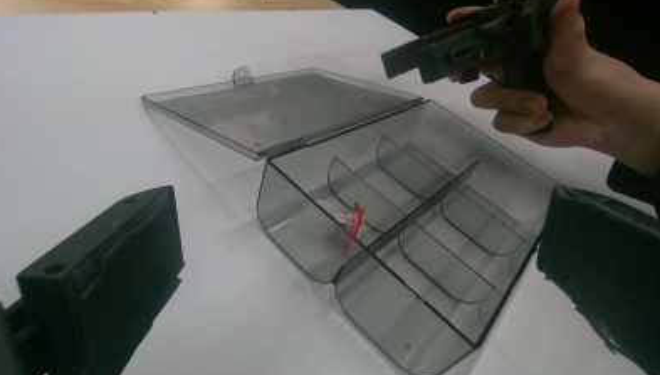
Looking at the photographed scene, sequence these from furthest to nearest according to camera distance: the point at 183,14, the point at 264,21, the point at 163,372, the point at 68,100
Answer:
the point at 264,21 > the point at 183,14 > the point at 68,100 > the point at 163,372

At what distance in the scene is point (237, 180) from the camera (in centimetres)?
23.0

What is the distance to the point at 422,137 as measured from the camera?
1.044 ft

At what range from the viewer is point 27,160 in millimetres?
189

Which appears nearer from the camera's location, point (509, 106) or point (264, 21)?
point (509, 106)

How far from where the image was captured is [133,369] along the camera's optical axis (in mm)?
136

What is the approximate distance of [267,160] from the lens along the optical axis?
18.0 cm

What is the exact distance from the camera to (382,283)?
0.519 ft

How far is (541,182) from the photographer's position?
27.1cm

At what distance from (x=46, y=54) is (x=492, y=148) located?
341 mm

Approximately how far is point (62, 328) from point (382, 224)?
0.199 metres

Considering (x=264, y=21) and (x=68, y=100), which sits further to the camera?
(x=264, y=21)

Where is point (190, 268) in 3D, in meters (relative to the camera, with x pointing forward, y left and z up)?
(0.175, 0.068, -0.039)

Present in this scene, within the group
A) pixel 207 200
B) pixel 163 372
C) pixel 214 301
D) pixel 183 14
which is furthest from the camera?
pixel 183 14

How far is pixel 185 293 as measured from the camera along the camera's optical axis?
16.4cm

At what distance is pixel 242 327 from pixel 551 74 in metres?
0.274

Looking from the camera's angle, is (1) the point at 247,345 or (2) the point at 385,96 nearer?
(1) the point at 247,345

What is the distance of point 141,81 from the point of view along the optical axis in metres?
0.274

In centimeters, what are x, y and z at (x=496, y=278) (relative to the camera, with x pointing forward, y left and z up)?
(23.8, -10.8, -5.9)

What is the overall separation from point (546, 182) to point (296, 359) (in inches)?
8.67

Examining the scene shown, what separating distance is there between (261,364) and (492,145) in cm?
22.9

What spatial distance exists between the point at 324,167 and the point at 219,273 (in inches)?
3.66

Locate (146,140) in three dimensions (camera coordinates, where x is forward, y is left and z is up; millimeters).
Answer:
(230, 117, 30)
